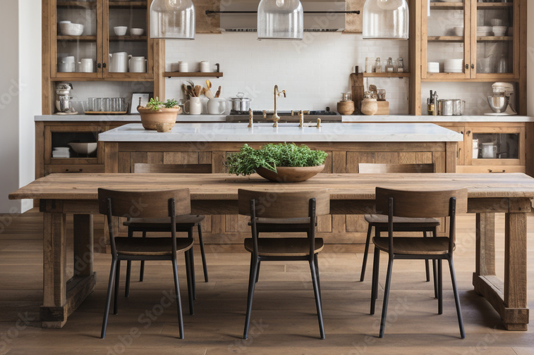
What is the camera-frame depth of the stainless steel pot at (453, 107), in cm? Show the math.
Opposite edges: (438, 107), (464, 107)
Physical size parallel to the image plane ≈ 30.8 cm
Size in the image = 464 − 438 = 26 px
Focal length ≈ 610 px
Depth = focal length × physical size / size in the image = 610 × 30.8 / 26 = 722.6 cm
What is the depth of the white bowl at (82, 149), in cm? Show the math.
Opposite edges: (68, 144), (97, 144)
Physical size parallel to the image plane ≈ 32.4 cm
Size in the image = 97 − 68 = 29 px
Depth = focal length × physical size / size in the image = 610 × 32.4 / 29 = 681.5 cm
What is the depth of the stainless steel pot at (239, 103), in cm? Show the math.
Opposite edges: (230, 100), (251, 100)
Physical size parallel to the image plane ≈ 25.5 cm
Size in the image = 251 − 230 = 21 px
Depth = focal length × physical size / size in the image = 610 × 25.5 / 21 = 740.7 cm
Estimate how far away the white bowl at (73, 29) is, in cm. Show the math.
Opposite edges: (59, 28), (83, 28)
Physical size parallel to the image plane ≈ 27.5 cm
Size in the image = 83 − 59 = 24 px
Depth = focal length × physical size / size in the image = 610 × 27.5 / 24 = 699.0 cm
